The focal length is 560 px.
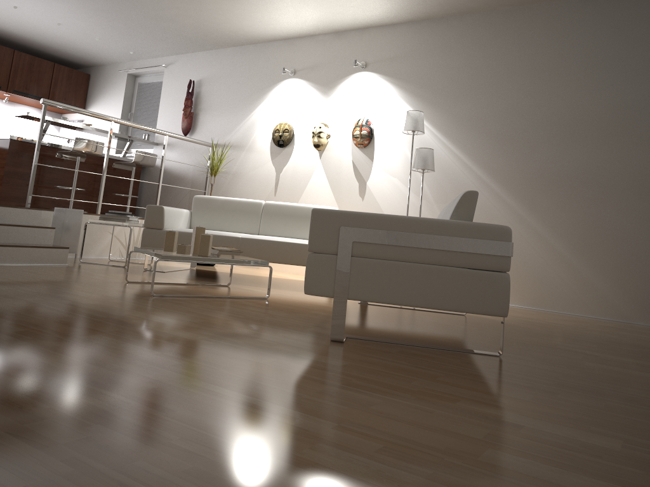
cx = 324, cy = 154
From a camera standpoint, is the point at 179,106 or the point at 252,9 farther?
the point at 179,106

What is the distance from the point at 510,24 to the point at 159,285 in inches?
155

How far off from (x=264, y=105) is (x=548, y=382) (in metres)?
5.29

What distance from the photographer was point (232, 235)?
188 inches

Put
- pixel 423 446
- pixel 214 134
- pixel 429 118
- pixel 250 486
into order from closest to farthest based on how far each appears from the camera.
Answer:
pixel 250 486, pixel 423 446, pixel 429 118, pixel 214 134

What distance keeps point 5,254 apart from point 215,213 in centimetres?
182

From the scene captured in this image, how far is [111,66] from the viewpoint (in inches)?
345

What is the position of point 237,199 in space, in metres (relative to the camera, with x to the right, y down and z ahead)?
(-0.87, 0.44, 5.50)

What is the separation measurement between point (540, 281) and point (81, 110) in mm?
4685

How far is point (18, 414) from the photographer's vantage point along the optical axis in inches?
48.6

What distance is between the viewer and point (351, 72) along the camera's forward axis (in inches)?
246

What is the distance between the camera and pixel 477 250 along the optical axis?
7.92 ft

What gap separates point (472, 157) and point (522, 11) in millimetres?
1477

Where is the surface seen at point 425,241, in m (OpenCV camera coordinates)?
(0.44, 0.38, 2.45)

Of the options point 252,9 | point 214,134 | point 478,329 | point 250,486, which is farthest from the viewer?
point 214,134

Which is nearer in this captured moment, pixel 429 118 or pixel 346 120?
pixel 429 118

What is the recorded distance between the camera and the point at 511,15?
536 centimetres

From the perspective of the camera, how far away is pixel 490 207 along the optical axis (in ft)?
16.9

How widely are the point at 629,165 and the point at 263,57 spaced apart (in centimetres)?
431

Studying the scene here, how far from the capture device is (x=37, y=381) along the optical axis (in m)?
1.48

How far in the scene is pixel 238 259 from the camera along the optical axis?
144 inches

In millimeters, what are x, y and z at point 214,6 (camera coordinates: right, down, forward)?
(-1195, -1615, 6033)

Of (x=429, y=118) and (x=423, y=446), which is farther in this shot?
(x=429, y=118)
